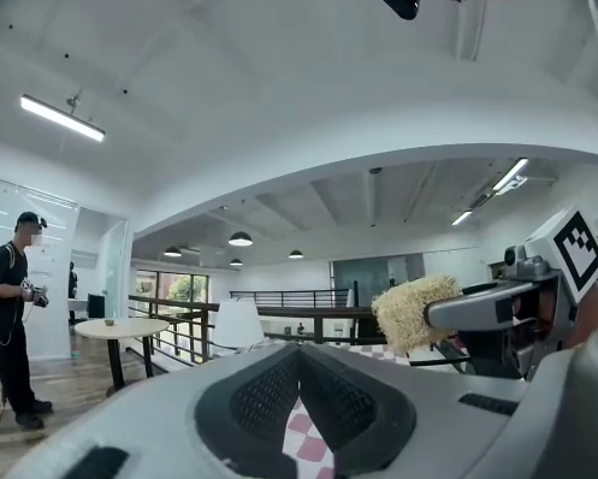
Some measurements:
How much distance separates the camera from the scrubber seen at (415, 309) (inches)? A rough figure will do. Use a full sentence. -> The depth of the scrubber seen at (415, 309) is 6 in.
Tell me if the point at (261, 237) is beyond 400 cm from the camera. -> Yes
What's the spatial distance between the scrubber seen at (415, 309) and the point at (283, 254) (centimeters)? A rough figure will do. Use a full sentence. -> The real-world distance between the scrubber seen at (415, 309) and the point at (283, 254) is approximately 791 cm.
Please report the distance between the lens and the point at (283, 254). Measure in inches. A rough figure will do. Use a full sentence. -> Seen from the camera, the point at (283, 254) lies at a depth of 314 in.
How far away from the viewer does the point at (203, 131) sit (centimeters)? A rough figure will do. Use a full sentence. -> The point at (203, 131) sits 240 cm from the camera.
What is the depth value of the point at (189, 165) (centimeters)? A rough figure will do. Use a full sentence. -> The point at (189, 165) lies at roughly 235 cm from the camera.
